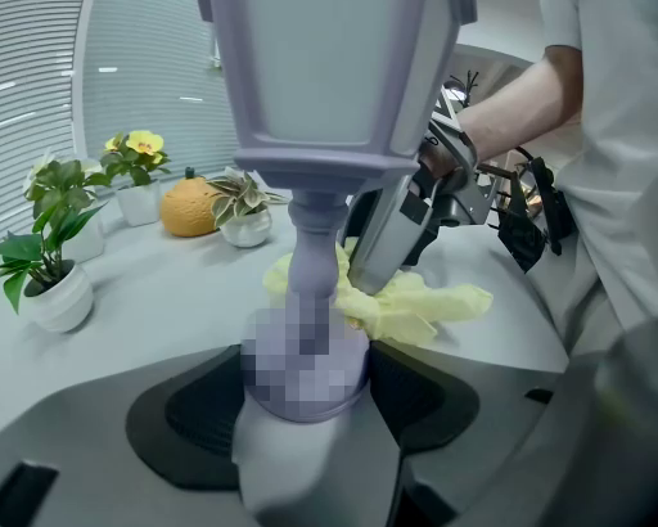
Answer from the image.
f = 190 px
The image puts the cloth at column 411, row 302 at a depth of 11.9 cm.
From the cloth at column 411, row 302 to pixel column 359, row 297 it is 3.8 cm.
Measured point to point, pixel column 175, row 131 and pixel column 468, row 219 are 92.8 cm apart.
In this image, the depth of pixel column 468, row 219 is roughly 15.5 cm.
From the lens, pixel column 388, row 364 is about 7.8 cm away.
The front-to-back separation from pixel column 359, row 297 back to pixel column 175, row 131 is 40.6 cm.
